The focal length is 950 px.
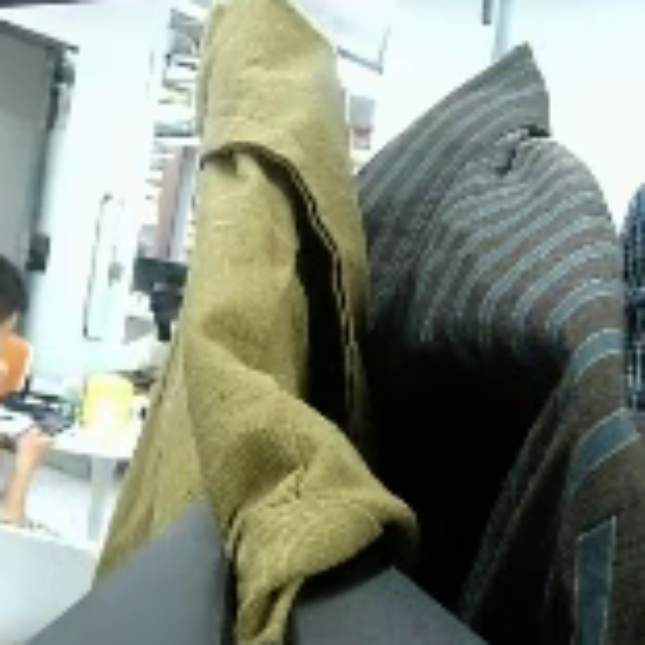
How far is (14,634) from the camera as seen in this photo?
1.646 meters

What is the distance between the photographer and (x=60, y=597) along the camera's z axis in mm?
1685

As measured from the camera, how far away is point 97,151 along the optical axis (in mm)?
4983

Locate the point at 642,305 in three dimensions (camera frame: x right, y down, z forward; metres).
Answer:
(0.099, -0.005, 0.305)

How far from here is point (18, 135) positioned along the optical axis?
499.3 cm

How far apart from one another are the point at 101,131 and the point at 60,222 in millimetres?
529

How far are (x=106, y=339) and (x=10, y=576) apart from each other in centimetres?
323.9

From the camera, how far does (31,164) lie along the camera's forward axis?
4.990m

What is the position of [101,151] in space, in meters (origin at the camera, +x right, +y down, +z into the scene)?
(-1.152, -0.891, 4.984)

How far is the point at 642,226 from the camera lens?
312mm

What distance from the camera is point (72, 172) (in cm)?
496.6

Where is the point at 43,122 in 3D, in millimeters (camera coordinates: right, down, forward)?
(-1472, -1055, 5027)

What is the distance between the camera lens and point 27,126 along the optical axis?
5008mm

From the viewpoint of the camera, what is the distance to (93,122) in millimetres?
5004
